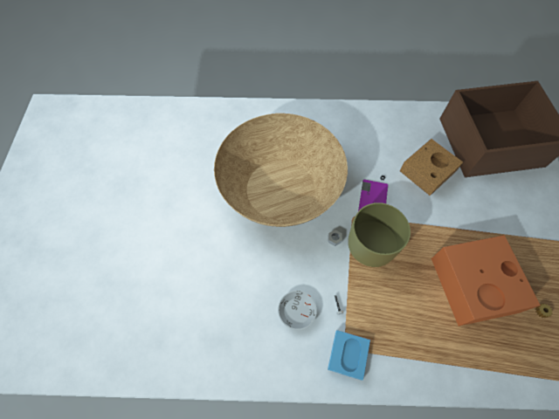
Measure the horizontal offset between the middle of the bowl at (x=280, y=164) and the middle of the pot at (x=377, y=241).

approximately 216 millimeters

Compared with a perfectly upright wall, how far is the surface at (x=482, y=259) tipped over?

approximately 90°

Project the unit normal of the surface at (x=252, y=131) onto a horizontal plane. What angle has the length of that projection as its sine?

approximately 64°

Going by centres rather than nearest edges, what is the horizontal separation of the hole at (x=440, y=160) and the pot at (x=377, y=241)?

approximately 230 millimeters

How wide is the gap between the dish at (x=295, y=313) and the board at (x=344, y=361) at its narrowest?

approximately 41 millimeters

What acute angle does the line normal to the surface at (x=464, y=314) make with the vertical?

approximately 90°

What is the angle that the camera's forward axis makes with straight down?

approximately 27°

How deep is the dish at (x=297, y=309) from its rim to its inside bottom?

approximately 13 millimeters

